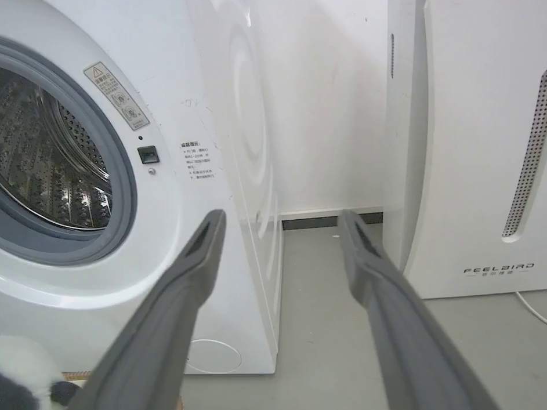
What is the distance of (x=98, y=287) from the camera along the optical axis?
491 mm

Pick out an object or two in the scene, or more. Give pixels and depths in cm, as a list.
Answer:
- shiny drum (40, 152): 53.4 cm

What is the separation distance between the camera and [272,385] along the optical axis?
561 mm

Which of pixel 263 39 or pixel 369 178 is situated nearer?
pixel 263 39

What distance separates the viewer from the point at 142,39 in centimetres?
27.8

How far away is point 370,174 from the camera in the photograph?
2.873 ft

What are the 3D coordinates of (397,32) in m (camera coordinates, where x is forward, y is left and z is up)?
(0.492, -0.217, 0.305)

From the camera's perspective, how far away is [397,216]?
25.16 inches

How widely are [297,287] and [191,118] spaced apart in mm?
585

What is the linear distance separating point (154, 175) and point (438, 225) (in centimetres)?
51.0

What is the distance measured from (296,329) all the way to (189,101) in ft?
1.830

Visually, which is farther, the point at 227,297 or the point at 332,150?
the point at 332,150

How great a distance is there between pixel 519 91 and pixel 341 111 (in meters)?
0.428

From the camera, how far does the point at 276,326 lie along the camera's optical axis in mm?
612

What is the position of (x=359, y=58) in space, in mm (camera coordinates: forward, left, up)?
(720, -220, 375)

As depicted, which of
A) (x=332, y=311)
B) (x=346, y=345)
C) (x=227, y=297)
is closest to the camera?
(x=227, y=297)

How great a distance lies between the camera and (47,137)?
0.527 meters

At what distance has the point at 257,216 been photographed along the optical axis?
51.6 centimetres
